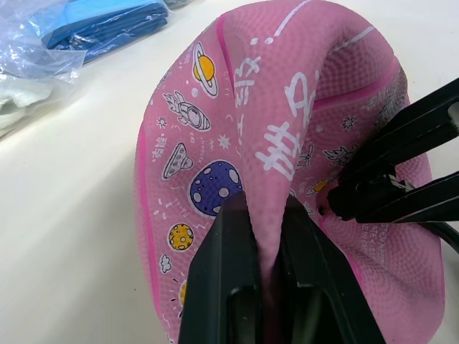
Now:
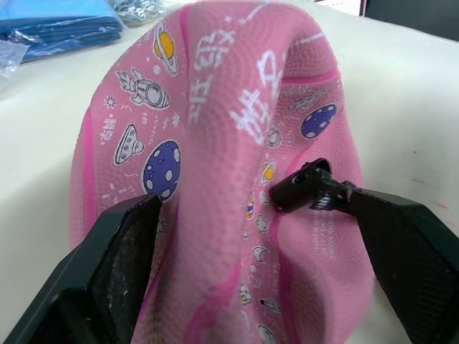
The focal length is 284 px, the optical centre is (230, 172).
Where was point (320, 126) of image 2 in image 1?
moved
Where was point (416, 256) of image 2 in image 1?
out of view
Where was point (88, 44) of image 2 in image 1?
[138, 34]
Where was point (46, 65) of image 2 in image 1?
[104, 62]
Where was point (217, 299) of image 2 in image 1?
moved
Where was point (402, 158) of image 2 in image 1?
out of view
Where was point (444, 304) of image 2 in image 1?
on the gripper
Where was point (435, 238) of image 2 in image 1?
on the gripper
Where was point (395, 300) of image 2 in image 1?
on the gripper
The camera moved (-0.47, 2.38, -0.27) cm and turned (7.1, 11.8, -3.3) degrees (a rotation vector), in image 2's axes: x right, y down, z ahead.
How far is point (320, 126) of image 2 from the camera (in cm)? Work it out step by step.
Match in image 1: it moved, so can't triangulate
Depth ≈ 13.8 cm
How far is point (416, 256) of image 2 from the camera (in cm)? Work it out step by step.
Match in image 1: out of view, so can't triangulate
Depth ≈ 6.7 cm
